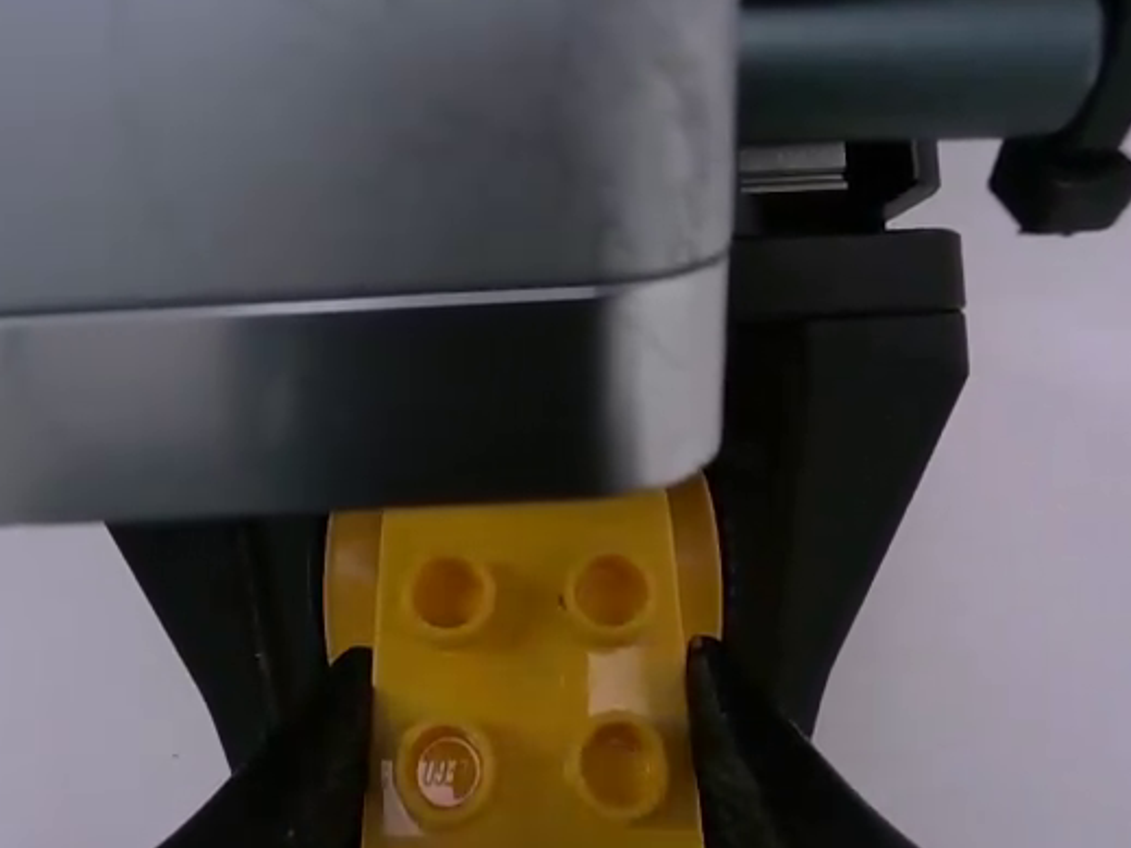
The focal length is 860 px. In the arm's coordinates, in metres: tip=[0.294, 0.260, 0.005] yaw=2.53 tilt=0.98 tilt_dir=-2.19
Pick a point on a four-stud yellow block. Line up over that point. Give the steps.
Four-stud yellow block: pixel (534, 685)
Spot straight below the gripper: (531, 694)
Gap right in the image ~ 0.000 m
Gap up in the image ~ -0.001 m
Image right, in the arm's axes = (cos(yaw), sin(yaw)) = (cos(2.53), sin(2.53)) = (-0.819, 0.574)
Image up, in the arm's axes = (-sin(yaw), cos(yaw)) = (-0.574, -0.819)
Move = gap right * image right + gap up * image up = 0.000 * (-0.819, 0.574) + (-0.001) * (-0.574, -0.819) = (0.001, 0.001) m
Goal = tip + move = (0.294, 0.260) + (0.001, 0.001) = (0.295, 0.261) m
Distance to move = sqrt(0.001**2 + 0.001**2) = 0.001 m
Lined up already (within 0.02 m)? 0.001 < 0.02, so yes
